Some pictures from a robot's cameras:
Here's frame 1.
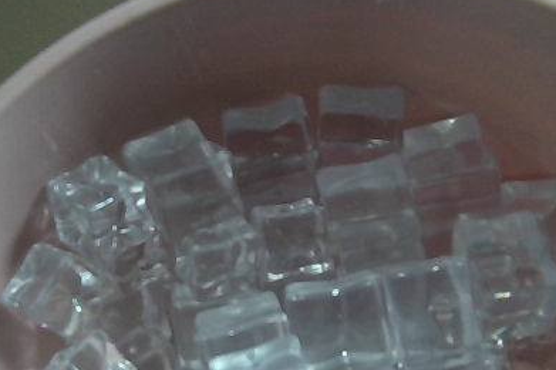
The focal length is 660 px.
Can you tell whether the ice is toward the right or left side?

left

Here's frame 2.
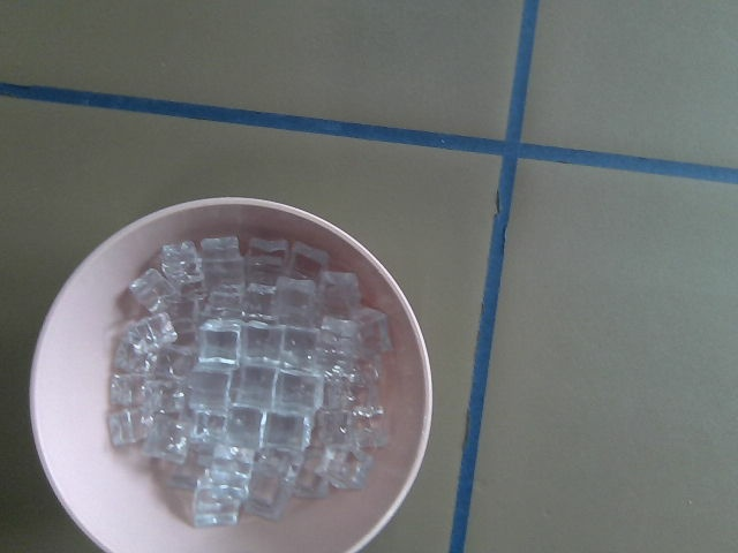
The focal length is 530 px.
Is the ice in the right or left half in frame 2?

left

